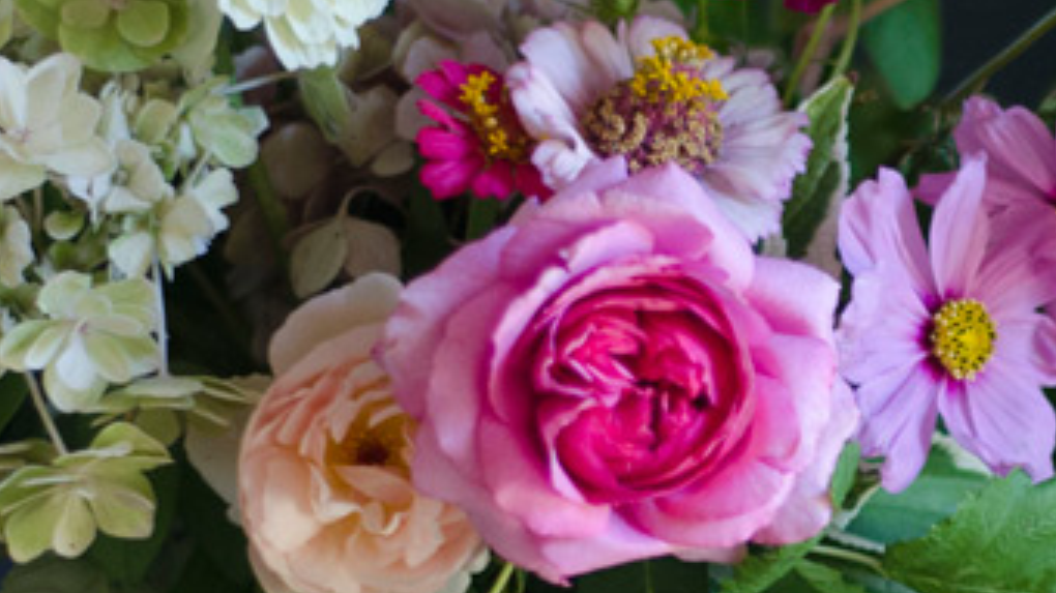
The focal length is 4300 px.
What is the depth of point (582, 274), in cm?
77.4
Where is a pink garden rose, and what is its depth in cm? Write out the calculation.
Position in the image: (625, 380)
Endpoints: (383, 349), (855, 417)
Size in the image = √((855 − 383)² + (417 − 349)²) = 477 px
True size ≈ 8.6 cm
Distance = focal length × true size ÷ size in the image = 4300 × 8.6 ÷ 477 = 77.5 cm
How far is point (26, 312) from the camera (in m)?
0.805
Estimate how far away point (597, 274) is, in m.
0.774
